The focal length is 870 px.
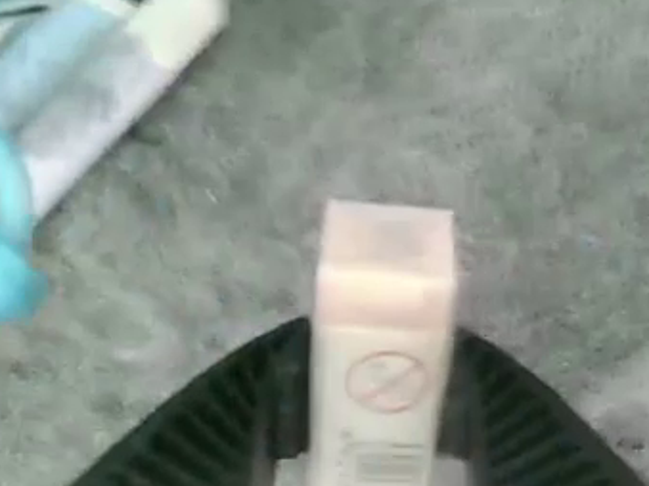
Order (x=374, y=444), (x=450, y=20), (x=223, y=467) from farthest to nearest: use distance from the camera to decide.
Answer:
1. (x=450, y=20)
2. (x=374, y=444)
3. (x=223, y=467)

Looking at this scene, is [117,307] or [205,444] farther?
[117,307]

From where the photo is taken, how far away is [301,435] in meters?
0.13

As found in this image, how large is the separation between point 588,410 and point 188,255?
3.53 inches

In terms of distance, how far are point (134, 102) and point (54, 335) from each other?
0.05 meters

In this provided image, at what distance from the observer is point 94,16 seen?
0.499ft

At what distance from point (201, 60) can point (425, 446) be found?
79mm

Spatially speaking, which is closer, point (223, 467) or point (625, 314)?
point (223, 467)

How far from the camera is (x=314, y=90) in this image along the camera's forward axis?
16.0 centimetres

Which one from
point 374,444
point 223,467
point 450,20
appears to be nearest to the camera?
point 223,467

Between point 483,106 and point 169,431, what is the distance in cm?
8.7

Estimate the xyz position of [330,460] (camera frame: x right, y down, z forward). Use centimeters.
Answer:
(0.1, 3.2, 13.1)

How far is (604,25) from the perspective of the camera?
15.6 cm

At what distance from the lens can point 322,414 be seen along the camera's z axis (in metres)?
0.13

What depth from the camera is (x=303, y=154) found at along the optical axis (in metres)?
0.16

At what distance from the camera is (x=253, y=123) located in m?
0.16

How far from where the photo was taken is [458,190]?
167mm

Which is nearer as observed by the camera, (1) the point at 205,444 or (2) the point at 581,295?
(1) the point at 205,444

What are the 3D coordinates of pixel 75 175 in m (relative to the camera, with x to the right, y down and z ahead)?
(-0.046, -0.013, 0.165)

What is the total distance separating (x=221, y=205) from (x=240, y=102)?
20 millimetres

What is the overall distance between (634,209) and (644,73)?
0.088 ft

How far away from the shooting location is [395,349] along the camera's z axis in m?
0.12

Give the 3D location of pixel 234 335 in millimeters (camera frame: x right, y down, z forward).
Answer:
(-18, 19, 177)
